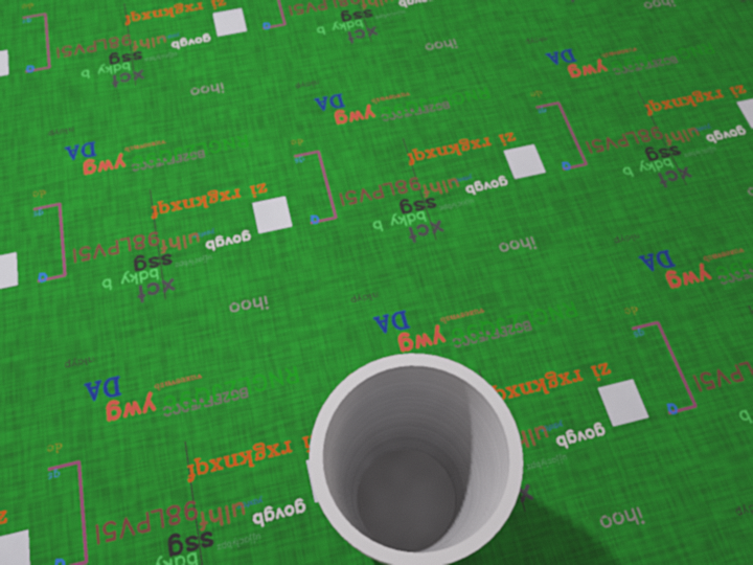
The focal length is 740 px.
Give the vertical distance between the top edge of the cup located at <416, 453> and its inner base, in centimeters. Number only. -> 9
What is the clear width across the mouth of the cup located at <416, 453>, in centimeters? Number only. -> 7
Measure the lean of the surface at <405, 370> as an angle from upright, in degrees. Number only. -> 4
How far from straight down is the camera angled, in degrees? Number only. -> 26
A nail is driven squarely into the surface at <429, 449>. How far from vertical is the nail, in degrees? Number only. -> 80
